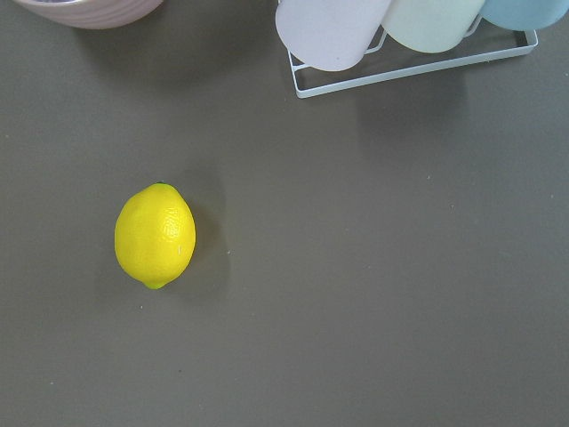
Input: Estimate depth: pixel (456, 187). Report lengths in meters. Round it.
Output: Approximately 0.38 meters.
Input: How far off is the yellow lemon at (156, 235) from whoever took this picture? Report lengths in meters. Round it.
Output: The depth is 0.34 meters.
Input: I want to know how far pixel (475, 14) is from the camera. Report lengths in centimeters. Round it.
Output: It's roughly 29 centimeters from the lens.
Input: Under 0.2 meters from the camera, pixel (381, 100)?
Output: no
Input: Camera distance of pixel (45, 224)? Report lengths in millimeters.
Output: 408 millimeters, roughly.
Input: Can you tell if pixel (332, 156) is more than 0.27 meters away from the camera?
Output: yes
